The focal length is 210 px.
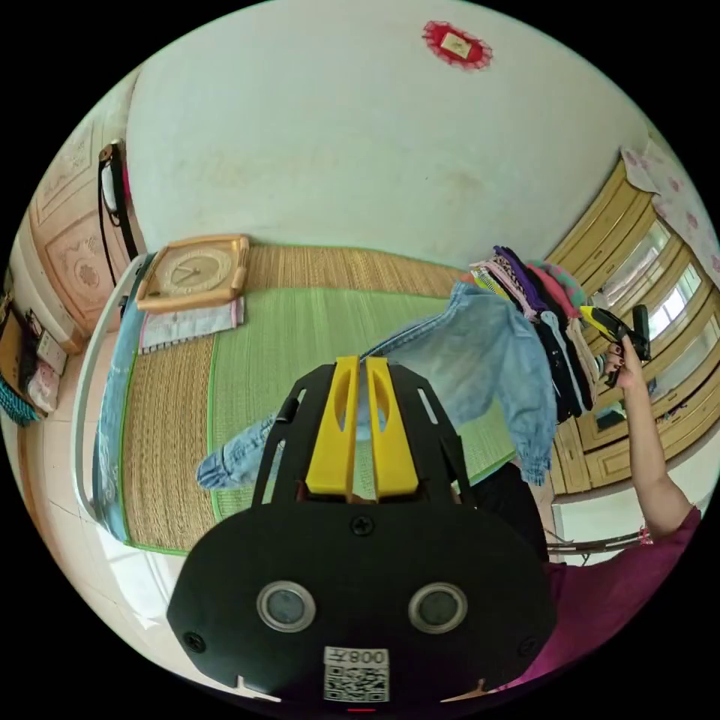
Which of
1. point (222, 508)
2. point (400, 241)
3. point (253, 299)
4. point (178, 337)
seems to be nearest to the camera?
point (222, 508)

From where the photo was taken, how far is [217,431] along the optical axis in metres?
0.560

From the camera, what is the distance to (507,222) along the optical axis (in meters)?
1.211

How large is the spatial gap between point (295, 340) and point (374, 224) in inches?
34.85

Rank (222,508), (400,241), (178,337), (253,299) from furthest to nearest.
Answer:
(400,241), (253,299), (178,337), (222,508)

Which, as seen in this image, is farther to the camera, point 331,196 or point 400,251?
point 400,251

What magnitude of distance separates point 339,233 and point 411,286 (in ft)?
1.775

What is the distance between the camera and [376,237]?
1.198 metres

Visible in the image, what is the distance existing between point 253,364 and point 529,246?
96.26 inches

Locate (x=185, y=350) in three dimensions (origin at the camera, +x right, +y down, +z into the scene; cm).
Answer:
(-68.1, -6.2, 63.4)

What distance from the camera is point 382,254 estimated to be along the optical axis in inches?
50.88

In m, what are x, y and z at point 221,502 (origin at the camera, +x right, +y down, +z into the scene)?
(-0.417, 0.397, 0.457)

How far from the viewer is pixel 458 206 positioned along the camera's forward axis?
1.073 meters

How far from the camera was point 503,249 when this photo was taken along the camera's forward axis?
1.178m

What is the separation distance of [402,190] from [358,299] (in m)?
0.713

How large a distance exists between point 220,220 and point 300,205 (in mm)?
432

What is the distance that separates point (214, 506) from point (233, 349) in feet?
1.782

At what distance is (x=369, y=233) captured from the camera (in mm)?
1162

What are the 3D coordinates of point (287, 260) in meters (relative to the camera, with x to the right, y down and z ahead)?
(-0.406, -0.566, 1.002)

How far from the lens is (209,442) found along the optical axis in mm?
535

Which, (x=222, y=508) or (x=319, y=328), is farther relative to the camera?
(x=319, y=328)

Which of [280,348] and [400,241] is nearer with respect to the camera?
[280,348]

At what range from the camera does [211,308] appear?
718 millimetres
